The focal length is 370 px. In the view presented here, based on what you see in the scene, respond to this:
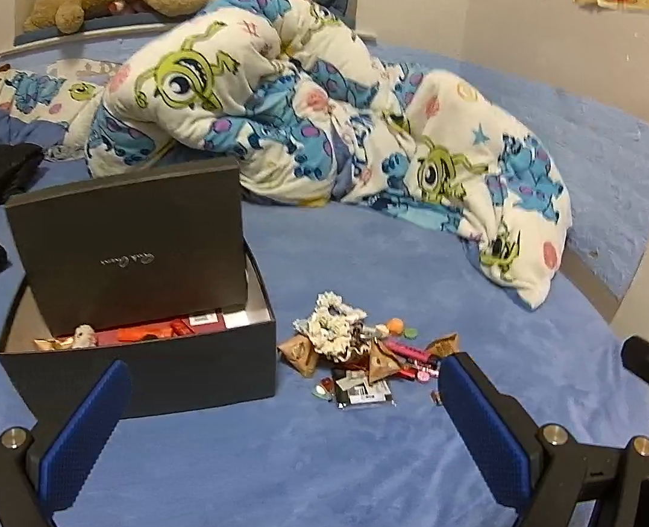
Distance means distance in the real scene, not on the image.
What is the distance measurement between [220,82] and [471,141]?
0.613m

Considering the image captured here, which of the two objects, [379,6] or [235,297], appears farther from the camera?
[379,6]

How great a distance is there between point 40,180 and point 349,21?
1262 mm

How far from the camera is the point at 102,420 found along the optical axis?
8.1 centimetres

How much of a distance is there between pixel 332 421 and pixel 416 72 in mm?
917

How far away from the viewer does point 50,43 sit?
993 mm

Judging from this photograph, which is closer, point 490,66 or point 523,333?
point 523,333

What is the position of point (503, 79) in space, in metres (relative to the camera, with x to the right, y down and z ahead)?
(0.638, -0.621, 1.062)

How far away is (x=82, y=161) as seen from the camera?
1.052 metres

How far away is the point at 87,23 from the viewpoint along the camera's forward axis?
3.271 feet

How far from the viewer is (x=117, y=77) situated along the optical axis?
25.91 inches

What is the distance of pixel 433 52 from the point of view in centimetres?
131.2

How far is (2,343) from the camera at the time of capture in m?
0.278

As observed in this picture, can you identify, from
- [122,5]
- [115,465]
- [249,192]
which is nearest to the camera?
[115,465]

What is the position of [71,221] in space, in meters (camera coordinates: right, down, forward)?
(-0.303, -0.049, 0.368)

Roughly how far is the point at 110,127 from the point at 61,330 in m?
0.527

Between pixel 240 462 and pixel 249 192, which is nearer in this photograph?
pixel 240 462

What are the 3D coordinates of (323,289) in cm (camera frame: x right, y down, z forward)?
(-0.1, 4.3, 61.7)

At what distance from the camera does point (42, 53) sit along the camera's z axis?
3.353 ft

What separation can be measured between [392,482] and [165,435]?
10.01 inches

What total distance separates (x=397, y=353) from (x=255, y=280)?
8.64 inches

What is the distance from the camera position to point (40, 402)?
1.005 feet

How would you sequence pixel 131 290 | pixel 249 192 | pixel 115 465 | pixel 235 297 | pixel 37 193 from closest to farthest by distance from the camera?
pixel 115 465 → pixel 37 193 → pixel 131 290 → pixel 235 297 → pixel 249 192
